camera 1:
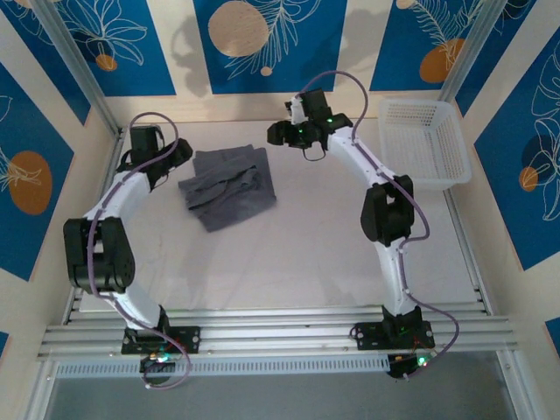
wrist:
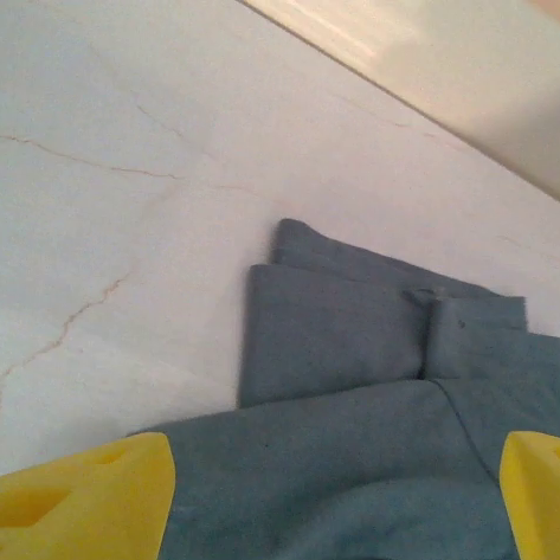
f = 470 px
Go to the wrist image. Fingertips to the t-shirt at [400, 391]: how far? approx. 192 millimetres
